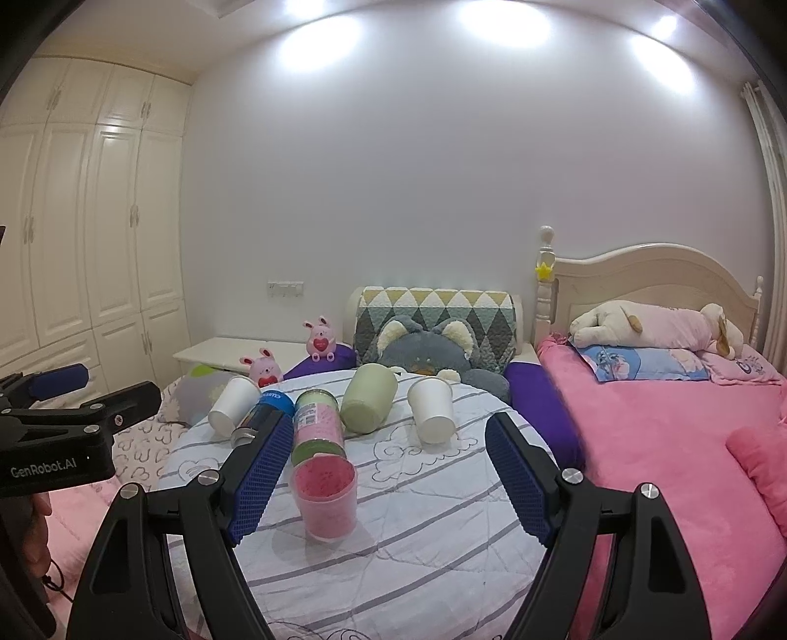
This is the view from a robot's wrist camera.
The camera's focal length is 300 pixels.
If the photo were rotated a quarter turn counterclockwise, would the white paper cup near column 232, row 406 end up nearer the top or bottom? bottom
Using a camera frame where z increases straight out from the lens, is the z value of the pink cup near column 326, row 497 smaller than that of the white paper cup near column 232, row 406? yes
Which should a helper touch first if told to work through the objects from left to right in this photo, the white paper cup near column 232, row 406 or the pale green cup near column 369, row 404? the white paper cup
